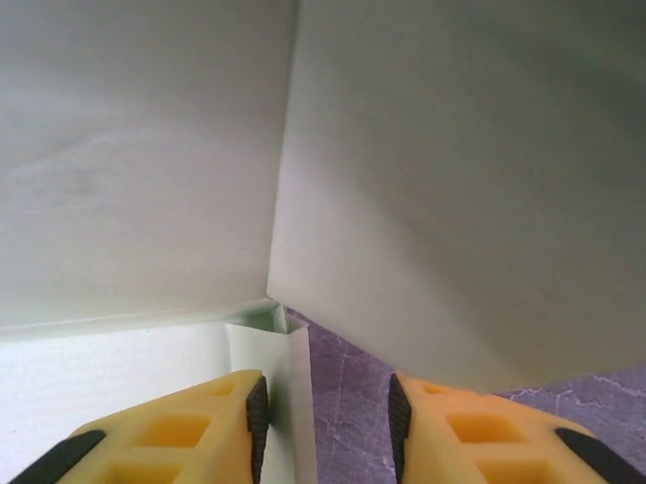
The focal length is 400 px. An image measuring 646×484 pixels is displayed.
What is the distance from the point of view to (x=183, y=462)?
56mm

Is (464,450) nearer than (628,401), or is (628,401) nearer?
(464,450)

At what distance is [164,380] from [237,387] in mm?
54

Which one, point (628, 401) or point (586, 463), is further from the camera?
point (628, 401)

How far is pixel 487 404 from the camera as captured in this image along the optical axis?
7.1cm

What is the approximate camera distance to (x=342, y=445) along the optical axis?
12.7 centimetres

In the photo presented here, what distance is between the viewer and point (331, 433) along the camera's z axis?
0.417 ft

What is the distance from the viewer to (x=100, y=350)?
0.387 feet

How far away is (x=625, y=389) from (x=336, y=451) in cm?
11.1

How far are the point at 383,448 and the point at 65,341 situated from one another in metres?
0.105

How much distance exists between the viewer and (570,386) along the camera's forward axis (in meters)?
0.143

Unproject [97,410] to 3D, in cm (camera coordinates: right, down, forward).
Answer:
(-6.8, 5.1, 11.6)

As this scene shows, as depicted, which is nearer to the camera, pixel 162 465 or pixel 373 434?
pixel 162 465

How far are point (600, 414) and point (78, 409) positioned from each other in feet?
0.580

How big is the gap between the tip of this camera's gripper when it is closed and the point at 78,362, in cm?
7.8

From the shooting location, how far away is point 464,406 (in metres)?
0.071

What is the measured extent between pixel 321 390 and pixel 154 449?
0.247 feet

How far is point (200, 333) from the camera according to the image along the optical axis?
12.5cm

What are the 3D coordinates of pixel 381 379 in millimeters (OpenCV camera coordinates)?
(18, 47, 131)

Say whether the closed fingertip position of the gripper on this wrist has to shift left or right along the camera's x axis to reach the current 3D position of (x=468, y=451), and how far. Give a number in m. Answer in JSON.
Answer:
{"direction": "right", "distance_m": 0.020}

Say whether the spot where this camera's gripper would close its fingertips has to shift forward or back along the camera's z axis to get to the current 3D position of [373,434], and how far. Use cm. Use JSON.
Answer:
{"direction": "forward", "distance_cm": 3.6}

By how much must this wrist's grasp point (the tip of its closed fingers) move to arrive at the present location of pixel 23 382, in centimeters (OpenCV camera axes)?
(-8.9, 0.7, 2.0)

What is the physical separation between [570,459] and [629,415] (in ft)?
0.410

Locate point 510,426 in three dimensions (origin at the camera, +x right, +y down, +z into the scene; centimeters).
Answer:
(3.0, 3.1, 6.5)

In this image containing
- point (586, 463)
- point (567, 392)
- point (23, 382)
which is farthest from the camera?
point (567, 392)

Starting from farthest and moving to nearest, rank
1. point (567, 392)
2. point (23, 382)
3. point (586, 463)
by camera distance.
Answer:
point (567, 392) > point (23, 382) > point (586, 463)

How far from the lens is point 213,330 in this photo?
12.6cm
